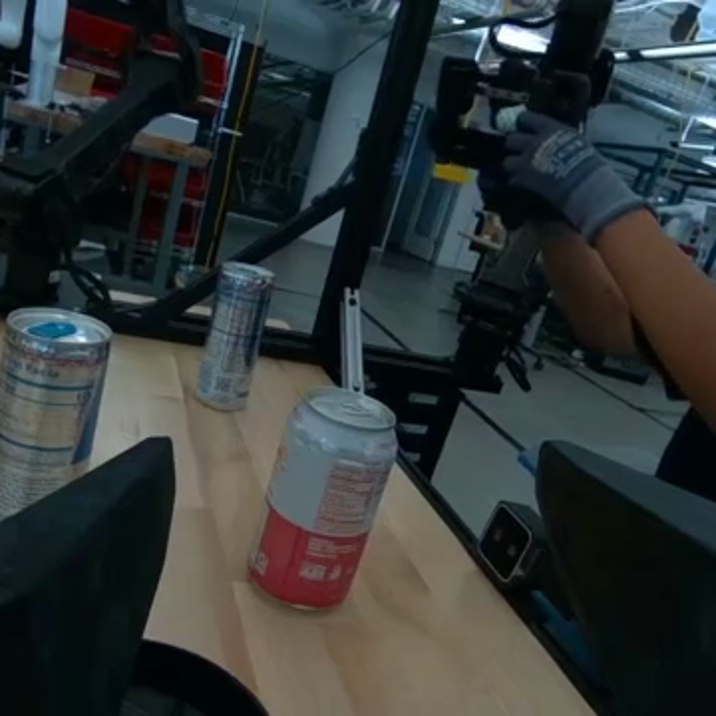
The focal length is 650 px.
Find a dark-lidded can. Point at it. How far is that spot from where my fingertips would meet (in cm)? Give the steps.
Where the fingertips would meet: at (372, 477), depth ≈ 11.0 cm
Dark-lidded can: at (243, 295), depth ≈ 60.0 cm
Ahead = object depth − fingertip depth = 60.0 − 11.0 = 49.0 cm
Right of the fingertips ≈ -7.4 cm
Down from the fingertips ≈ -8.3 cm
Distance = √(ahead² + right² + down²) = √(49.0² + (-7.4)² + (-8.3)²) = 50.2 cm
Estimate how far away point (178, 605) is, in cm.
36.1
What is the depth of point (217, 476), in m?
0.51
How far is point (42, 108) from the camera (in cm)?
237.9
